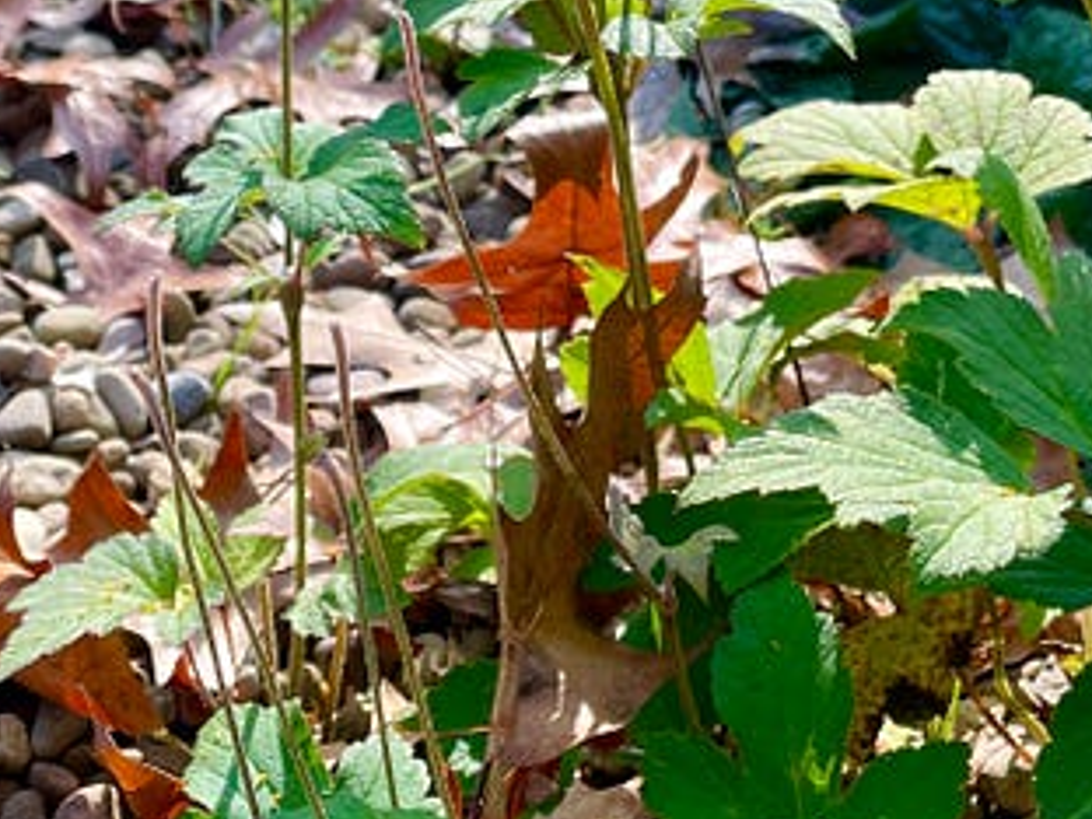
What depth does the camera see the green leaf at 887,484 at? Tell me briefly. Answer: Looking through the camera, the green leaf at 887,484 is about 73.1 cm away.
